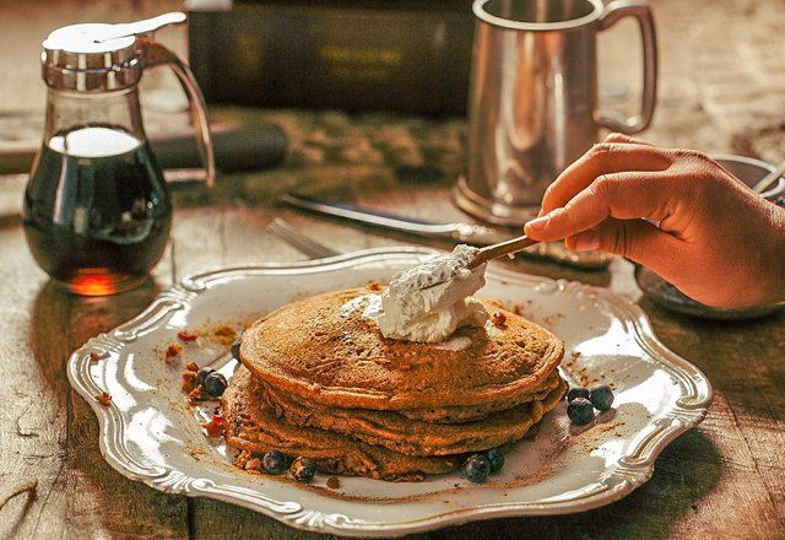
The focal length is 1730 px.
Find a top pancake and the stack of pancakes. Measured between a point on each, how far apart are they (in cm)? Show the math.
Top pancake: pixel (393, 367), depth ≈ 74.6 cm
Stack of pancakes: pixel (385, 389), depth ≈ 73.6 cm
Offset in the image plane ≈ 0.9 cm
Depth offset = 74.6 − 73.6 = 1.0 cm
Distance = √(offset in the image plane² + depth offset²) = √(0.9² + 1.0²) = 1.3 cm
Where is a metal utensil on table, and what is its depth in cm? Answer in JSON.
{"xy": [447, 231], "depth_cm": 97.7}
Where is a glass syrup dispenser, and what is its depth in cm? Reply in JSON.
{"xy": [102, 157], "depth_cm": 87.2}
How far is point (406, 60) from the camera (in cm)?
115.1
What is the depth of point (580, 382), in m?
0.81
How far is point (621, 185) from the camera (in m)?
0.76
